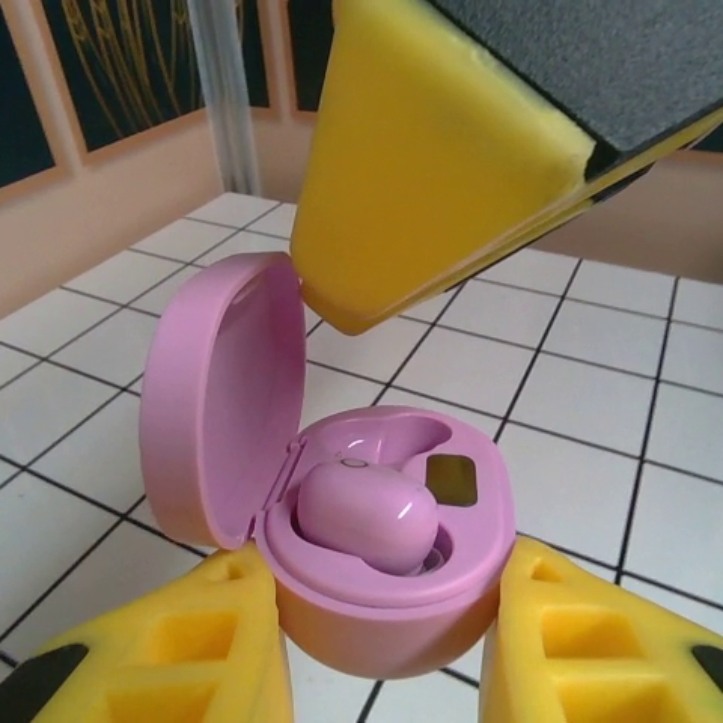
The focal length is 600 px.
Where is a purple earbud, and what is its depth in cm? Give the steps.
Pixel: (362, 508)
Edge pixels: (302, 485), (434, 540)
Size in pixels = sqrt((434 - 302)^2 + (540 - 485)^2) = 143 px
True size ≈ 2.0 cm
Depth = focal length * true size / size in pixels = 600 * 2.0 / 143 = 8.4 cm
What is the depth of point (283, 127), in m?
0.82
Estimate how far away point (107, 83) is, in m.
0.66
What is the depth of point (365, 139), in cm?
6.9
